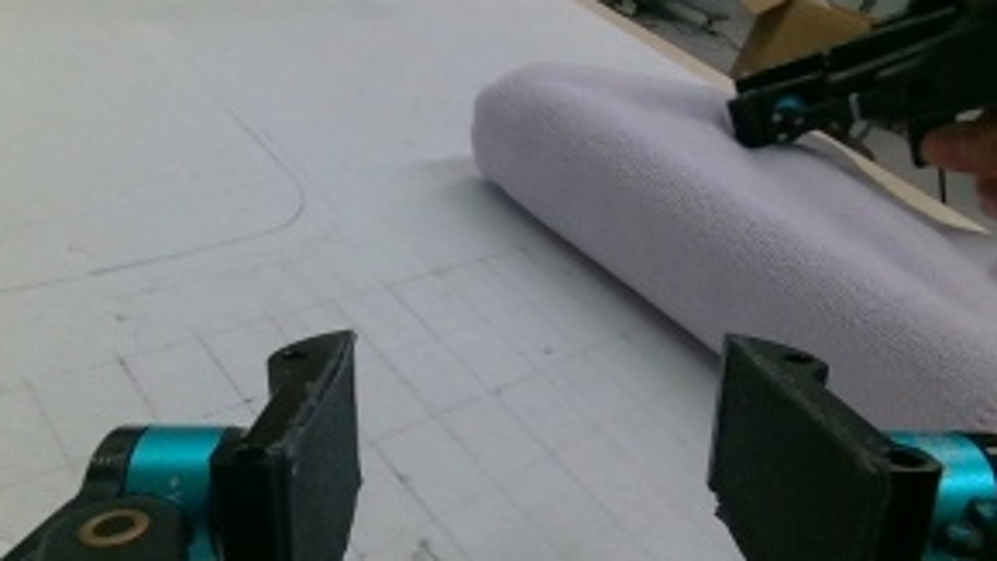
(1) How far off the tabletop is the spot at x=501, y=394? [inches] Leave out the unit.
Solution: 0.0
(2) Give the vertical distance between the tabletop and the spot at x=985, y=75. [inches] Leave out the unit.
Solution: 3.4
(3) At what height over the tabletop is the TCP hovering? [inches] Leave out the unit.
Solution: 2.2
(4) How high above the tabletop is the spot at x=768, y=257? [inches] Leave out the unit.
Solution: 1.6
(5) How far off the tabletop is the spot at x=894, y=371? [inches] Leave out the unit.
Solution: 1.4
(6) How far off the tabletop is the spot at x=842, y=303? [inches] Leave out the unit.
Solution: 1.6
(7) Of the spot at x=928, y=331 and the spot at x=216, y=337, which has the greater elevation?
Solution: spot at x=928, y=331
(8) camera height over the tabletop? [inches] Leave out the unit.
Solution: 5.2
